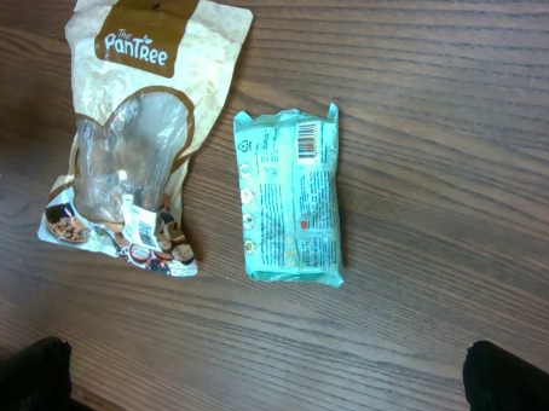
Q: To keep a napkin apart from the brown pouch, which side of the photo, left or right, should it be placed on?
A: right
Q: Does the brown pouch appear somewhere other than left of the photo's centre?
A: no
